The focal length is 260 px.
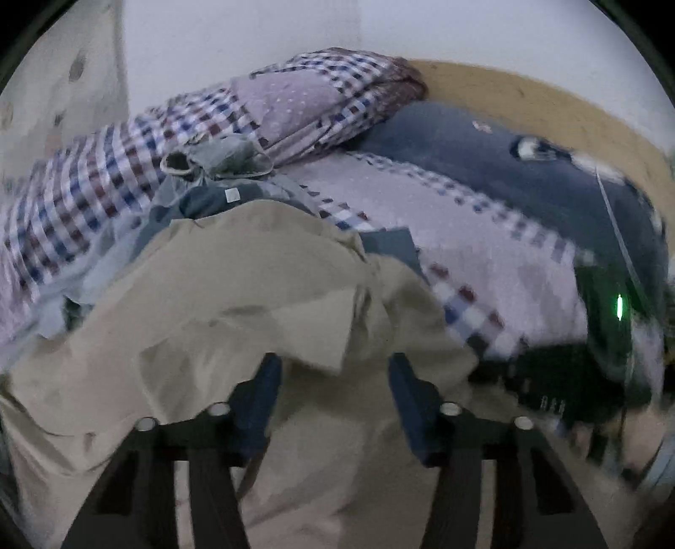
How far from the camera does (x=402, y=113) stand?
66.2cm

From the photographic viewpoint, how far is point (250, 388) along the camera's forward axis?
8.8cm

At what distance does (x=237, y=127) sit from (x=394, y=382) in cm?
58.2

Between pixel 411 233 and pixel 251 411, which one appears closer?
pixel 251 411

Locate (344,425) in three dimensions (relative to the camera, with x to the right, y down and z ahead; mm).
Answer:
(8, 81, 145)

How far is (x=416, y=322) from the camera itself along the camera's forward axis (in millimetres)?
194

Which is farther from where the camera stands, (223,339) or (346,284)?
(346,284)

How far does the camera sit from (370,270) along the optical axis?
232mm

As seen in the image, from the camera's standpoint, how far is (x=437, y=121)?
1.961 ft

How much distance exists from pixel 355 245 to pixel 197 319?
18.1 centimetres

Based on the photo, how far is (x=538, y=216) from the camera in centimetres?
41.3

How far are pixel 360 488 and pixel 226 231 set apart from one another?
0.226m

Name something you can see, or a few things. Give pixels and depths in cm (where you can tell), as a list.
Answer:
- beige garment (253, 287): 17.8 cm
- green light (620, 307)

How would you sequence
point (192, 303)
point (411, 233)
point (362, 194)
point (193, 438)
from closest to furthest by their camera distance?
point (193, 438) → point (192, 303) → point (411, 233) → point (362, 194)

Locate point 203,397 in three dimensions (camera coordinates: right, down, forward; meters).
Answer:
(-0.080, 0.065, 0.137)

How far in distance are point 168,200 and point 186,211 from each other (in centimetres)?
15.8

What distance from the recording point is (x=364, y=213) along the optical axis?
15.73 inches

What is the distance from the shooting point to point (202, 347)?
151 millimetres
